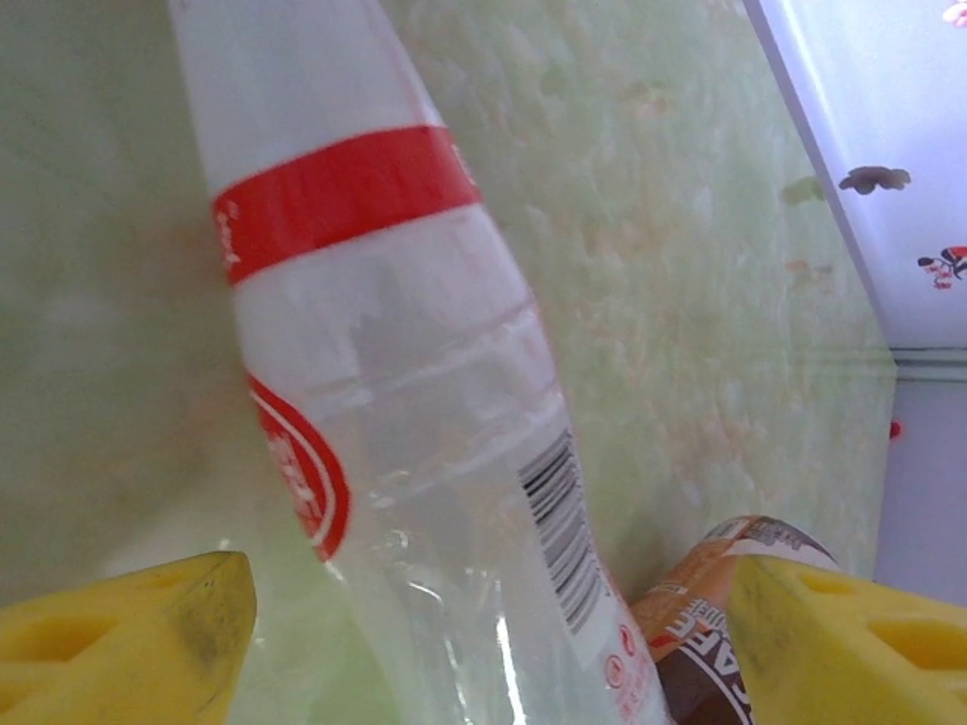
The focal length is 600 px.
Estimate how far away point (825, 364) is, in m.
0.41
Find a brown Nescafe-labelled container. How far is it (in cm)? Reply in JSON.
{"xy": [680, 615], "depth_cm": 19.0}
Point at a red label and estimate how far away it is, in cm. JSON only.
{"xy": [381, 180], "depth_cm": 8.8}
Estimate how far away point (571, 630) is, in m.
0.11
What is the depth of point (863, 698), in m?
0.06
